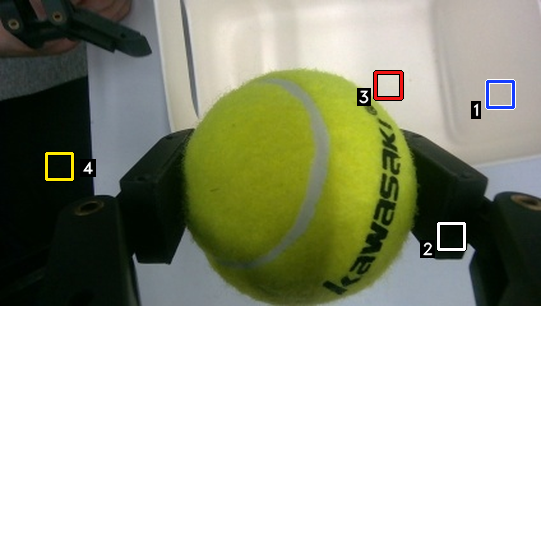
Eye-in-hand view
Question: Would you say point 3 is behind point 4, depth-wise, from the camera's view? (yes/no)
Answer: no

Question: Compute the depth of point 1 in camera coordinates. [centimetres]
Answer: It's roughly 27.7 centimeters from the lens.

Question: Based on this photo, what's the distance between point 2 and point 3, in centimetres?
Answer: Just about 22.8 centimeters.

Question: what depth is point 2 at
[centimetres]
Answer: Roughly 7.6 centimeters from the viewpoint.

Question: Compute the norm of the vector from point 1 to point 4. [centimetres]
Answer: Estimated: 52.2 centimeters.

